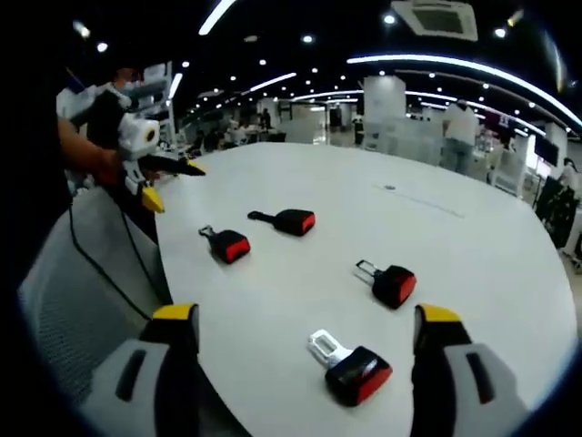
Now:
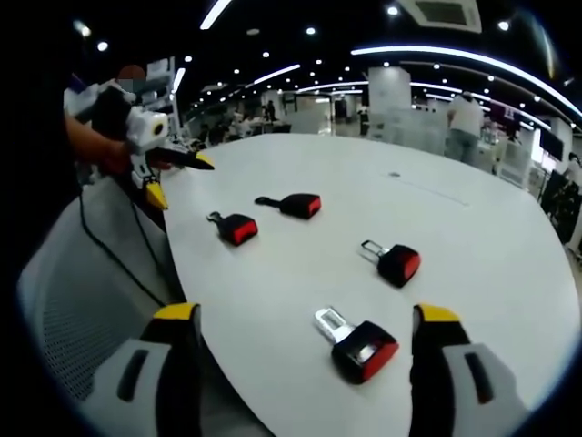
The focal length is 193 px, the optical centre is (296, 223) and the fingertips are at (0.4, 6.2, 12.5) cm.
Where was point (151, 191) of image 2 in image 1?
[147, 195]
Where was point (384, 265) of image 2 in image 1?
[379, 286]
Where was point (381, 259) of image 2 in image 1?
[376, 280]
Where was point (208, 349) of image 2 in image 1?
[201, 370]
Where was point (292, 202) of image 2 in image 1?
[286, 218]
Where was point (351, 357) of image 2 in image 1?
[344, 381]
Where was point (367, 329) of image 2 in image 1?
[361, 354]
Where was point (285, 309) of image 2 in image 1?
[279, 331]
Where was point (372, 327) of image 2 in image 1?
[366, 352]
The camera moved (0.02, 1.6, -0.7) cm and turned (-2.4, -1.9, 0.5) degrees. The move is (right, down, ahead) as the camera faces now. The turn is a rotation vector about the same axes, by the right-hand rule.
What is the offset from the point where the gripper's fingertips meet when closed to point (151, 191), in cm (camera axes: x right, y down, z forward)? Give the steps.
In image 1: (147, 195)
Lens distortion: too large to triangulate
Depth by eye: about 22.4 cm
Right of the camera: about -21.6 cm
Down from the camera: about -4.7 cm
Offset = (right, down, depth) - fingertips = (-21.6, -4.7, 22.4) - (0.4, 6.2, 12.5) = (-22.0, -10.9, 9.9) cm
Between the fingers? no
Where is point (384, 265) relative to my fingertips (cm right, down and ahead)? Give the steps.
In image 1: (379, 286)
Lens distortion: too large to triangulate
Depth by eye: about 21.9 cm
Right of the camera: about 10.9 cm
Down from the camera: about 5.2 cm
Offset = (right, down, depth) - fingertips = (10.9, 5.2, 21.9) - (0.4, 6.2, 12.5) = (10.5, -1.0, 9.4) cm
Between the fingers? no
